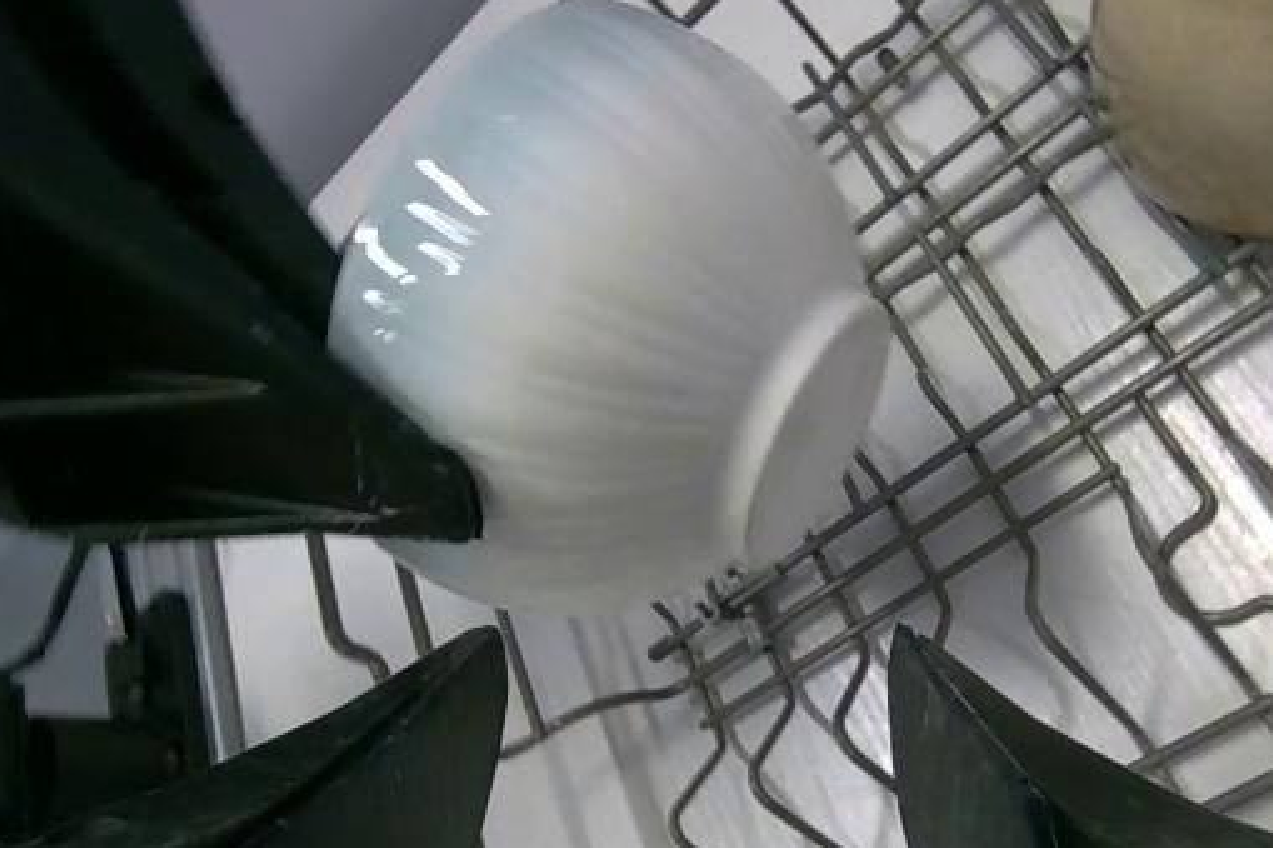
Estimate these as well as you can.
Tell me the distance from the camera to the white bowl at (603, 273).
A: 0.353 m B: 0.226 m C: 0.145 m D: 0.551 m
C
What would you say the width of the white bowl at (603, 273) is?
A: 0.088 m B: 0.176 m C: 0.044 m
A
